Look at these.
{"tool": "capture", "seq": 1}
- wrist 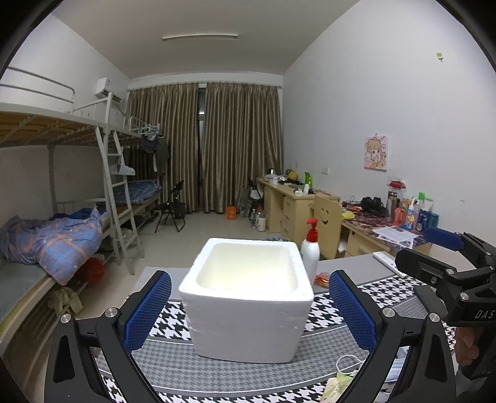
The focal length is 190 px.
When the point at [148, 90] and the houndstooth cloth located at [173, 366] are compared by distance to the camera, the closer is the houndstooth cloth located at [173, 366].
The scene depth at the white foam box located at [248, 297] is 0.2m.
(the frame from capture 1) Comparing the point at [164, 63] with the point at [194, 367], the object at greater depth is the point at [164, 63].
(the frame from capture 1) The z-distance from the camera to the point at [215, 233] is 2.8m.
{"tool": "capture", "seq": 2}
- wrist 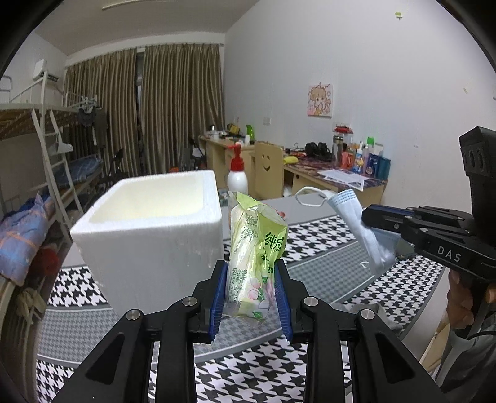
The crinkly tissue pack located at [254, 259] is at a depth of 0.1m.
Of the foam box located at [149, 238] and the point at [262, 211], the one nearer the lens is the point at [262, 211].
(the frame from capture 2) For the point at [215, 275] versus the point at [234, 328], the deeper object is the point at [234, 328].
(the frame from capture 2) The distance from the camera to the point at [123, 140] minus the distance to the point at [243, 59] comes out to 0.5m.
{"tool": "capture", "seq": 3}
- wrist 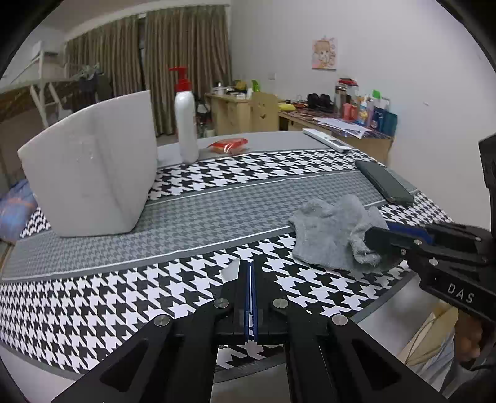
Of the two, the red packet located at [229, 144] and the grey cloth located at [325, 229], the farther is the red packet.
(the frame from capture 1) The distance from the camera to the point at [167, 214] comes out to 3.3m.
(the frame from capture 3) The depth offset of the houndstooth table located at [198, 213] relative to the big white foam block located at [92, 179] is 0.1m.
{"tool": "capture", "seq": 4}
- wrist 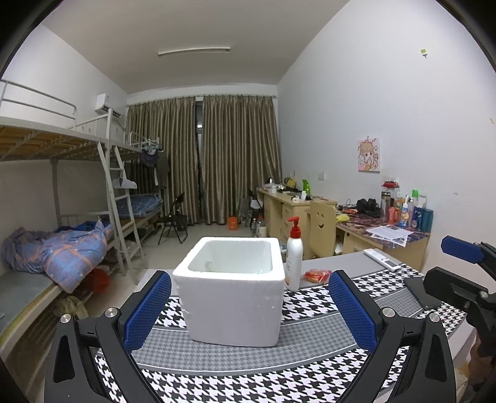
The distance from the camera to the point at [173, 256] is 2.4m.
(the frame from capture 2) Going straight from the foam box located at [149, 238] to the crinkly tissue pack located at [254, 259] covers 0.1m.
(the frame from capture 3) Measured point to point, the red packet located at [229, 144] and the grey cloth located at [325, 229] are 0.3m apart.
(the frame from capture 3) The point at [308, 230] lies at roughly 0.2m from the camera.
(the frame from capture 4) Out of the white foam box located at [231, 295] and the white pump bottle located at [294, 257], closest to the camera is the white foam box.
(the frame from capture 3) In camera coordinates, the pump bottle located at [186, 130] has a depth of 0.3m.
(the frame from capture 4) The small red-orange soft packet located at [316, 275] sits 0.5m from the camera.
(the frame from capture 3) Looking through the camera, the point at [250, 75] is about 2.3m away.
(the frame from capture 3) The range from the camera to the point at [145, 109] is 0.2m.
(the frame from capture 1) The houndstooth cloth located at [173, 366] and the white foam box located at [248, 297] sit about 0.2m from each other.
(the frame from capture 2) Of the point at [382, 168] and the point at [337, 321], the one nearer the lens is the point at [337, 321].
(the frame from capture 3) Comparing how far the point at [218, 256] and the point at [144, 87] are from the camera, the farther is the point at [144, 87].
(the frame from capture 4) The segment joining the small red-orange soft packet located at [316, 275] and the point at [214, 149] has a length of 3.6m.
